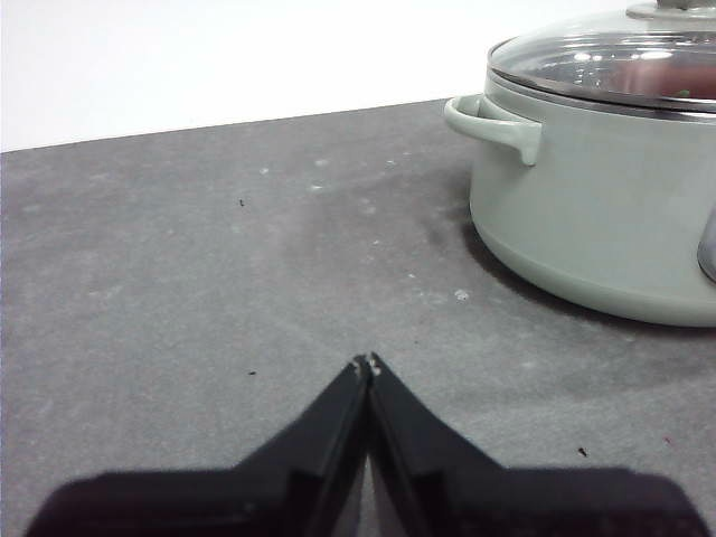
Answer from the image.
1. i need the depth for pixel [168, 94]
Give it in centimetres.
69.9 centimetres
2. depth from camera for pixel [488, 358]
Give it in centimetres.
30.7 centimetres
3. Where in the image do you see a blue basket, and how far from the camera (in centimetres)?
I can't spot any blue basket.
